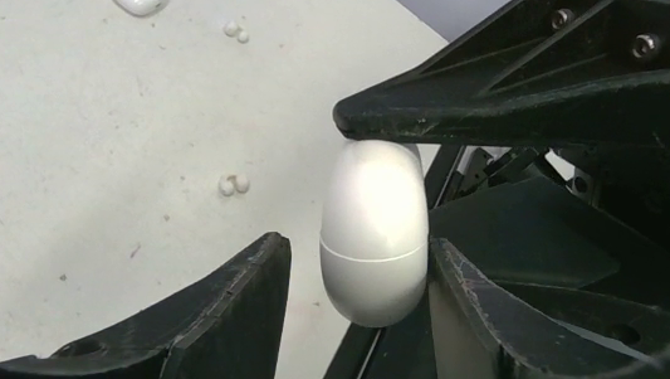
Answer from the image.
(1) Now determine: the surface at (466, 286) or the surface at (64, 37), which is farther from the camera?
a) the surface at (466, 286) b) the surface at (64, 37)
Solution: b)
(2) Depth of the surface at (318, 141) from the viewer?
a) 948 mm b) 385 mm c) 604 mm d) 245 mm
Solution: c)
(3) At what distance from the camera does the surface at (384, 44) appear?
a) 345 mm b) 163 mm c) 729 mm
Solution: c)
